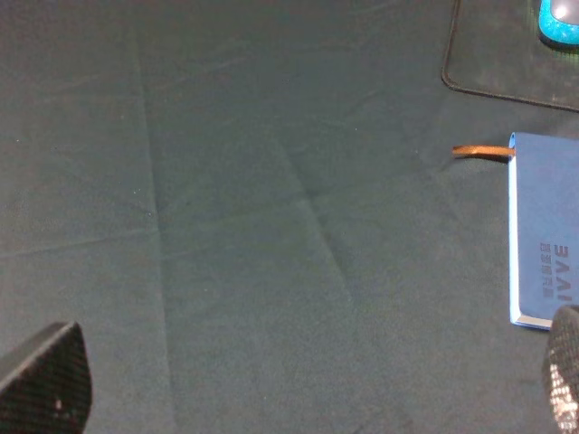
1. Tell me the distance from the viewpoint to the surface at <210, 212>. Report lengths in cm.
Its depth is about 41.1 cm.
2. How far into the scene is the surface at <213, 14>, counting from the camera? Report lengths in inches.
Approximately 20.7 in.
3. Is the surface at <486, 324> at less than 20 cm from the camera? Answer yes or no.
No
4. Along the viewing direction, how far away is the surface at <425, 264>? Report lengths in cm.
Maybe 38.7 cm.
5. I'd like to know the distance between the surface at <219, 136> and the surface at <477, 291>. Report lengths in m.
My estimate is 0.231 m.
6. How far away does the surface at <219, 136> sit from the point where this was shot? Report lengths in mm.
It's 449 mm away.
